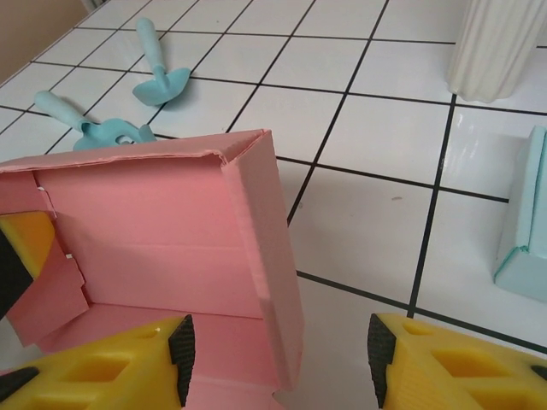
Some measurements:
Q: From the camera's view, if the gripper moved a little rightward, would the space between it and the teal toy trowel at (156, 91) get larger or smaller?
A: larger
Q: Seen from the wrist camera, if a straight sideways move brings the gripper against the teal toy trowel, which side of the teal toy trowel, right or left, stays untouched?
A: left
